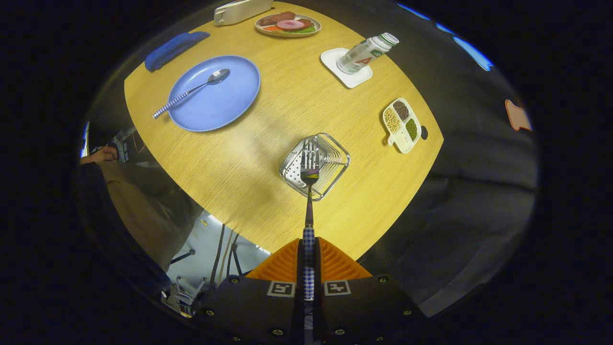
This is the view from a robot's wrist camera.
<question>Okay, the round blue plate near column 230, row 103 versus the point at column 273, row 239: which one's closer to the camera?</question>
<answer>the round blue plate near column 230, row 103</answer>
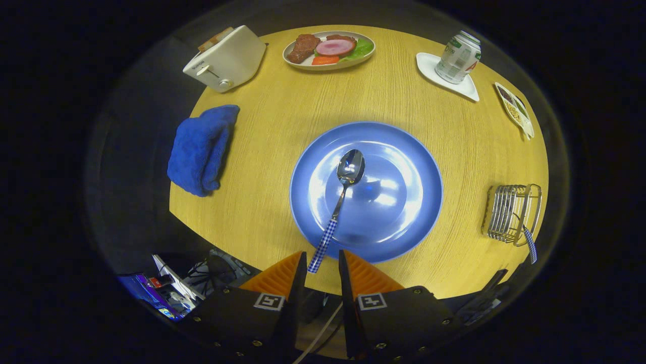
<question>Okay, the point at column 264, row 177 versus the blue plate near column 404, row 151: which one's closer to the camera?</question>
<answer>the blue plate near column 404, row 151</answer>
